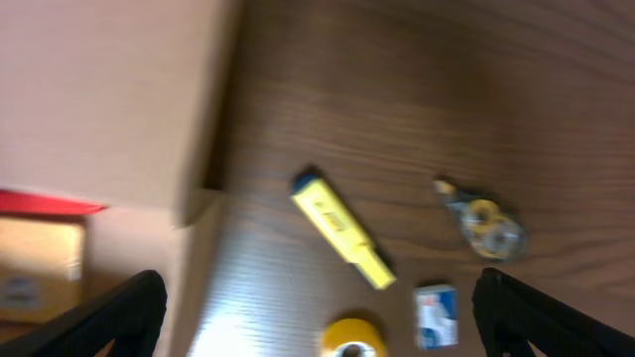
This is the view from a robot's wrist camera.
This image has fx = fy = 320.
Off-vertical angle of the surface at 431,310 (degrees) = 86
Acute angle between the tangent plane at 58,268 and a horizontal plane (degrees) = 2
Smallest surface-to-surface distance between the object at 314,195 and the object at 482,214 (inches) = 2.9
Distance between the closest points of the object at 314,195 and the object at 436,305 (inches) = 1.0
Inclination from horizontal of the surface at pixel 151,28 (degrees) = 5
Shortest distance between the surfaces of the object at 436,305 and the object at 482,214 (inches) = 2.0
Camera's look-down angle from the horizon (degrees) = 81
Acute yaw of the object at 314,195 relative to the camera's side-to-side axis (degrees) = 51
